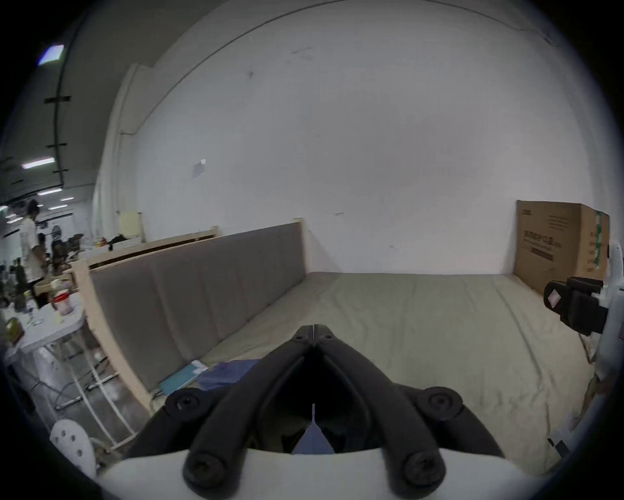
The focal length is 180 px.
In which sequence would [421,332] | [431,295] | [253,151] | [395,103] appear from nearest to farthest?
1. [421,332]
2. [431,295]
3. [395,103]
4. [253,151]

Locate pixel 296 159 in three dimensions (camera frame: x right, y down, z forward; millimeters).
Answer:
(-111, -627, 1177)

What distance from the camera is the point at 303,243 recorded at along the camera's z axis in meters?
1.221

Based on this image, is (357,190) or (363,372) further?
(357,190)

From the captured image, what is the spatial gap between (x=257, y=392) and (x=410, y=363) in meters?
0.516

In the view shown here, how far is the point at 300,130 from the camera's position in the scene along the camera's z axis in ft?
3.654

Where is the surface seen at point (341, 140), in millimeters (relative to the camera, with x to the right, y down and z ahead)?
(188, -706, 1036)

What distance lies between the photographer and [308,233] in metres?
1.260

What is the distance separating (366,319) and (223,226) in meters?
1.439

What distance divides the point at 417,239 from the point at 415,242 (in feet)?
0.071

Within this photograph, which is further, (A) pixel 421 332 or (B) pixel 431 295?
(B) pixel 431 295

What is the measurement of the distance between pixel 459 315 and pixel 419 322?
0.609 ft

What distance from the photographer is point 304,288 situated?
1.011 metres

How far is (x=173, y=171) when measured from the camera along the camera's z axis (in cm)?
172.4

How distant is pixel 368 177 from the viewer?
40.79 inches

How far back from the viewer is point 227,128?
131.8 centimetres

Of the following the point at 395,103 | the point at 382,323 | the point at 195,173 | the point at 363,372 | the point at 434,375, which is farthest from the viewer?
the point at 195,173

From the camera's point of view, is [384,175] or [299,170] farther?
[299,170]

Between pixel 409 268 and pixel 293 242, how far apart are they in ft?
2.409

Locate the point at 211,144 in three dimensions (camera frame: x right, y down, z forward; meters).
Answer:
(-0.966, -1.016, 1.414)

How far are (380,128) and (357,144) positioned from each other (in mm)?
184

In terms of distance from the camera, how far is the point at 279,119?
114.5cm

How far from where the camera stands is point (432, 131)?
804mm
